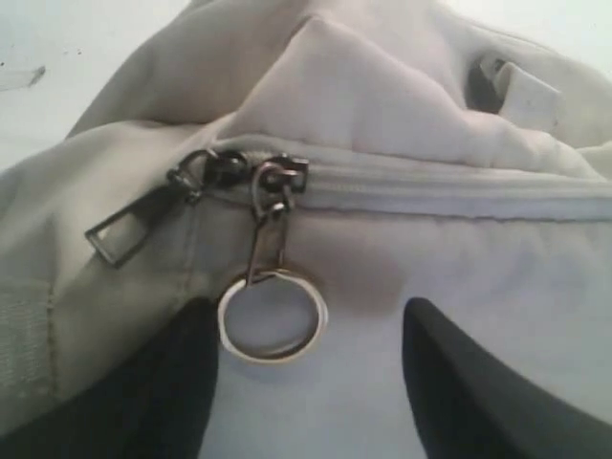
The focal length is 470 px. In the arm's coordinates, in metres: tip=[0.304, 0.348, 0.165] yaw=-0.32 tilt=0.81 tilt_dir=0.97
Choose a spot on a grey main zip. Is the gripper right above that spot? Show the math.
Grey main zip: at (118, 238)
Spot straight below the gripper: (310, 342)
Offset right in the picture ≈ -0.050 m
Offset up in the picture ≈ 0.019 m
Picture right, in the arm's axes = (cos(yaw), sin(yaw)) = (cos(-0.32), sin(-0.32)) = (0.949, -0.315)
Picture up, in the arm's axes = (-sin(yaw), cos(yaw)) = (0.315, 0.949)
Move = offset right * picture right + offset up * picture up = -0.050 * (0.949, -0.315) + 0.019 * (0.315, 0.949) = (-0.041, 0.034) m
New position = tip + move = (0.304, 0.348) + (-0.041, 0.034) = (0.263, 0.382) m
Distance to move = sqrt((-0.041)^2 + 0.034^2) = 0.053 m
Lined up (within 0.02 m)? 0.053 >= 0.02, so no
